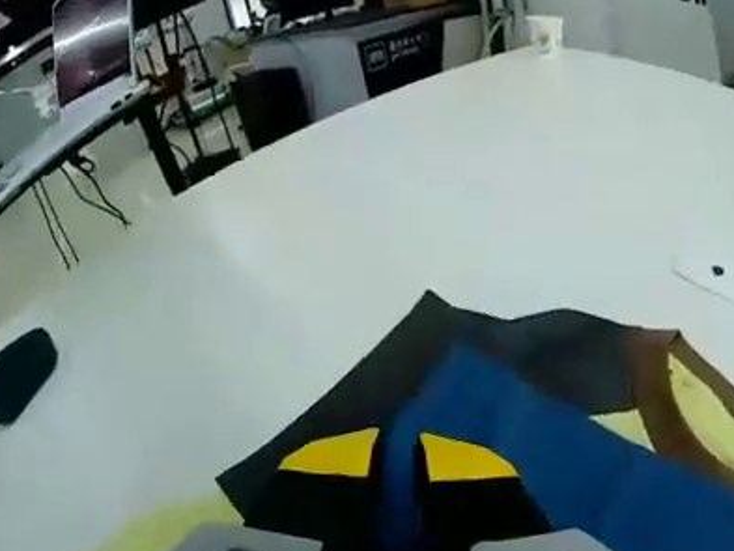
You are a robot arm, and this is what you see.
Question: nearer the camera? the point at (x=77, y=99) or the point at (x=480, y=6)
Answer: point at (x=77, y=99)

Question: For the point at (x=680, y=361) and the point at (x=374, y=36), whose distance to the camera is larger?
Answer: point at (x=374, y=36)

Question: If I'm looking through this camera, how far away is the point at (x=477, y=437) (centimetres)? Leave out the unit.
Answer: 15.2

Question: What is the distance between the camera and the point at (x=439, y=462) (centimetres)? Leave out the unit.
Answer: 9.7

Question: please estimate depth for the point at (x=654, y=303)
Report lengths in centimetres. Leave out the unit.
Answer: 18.6

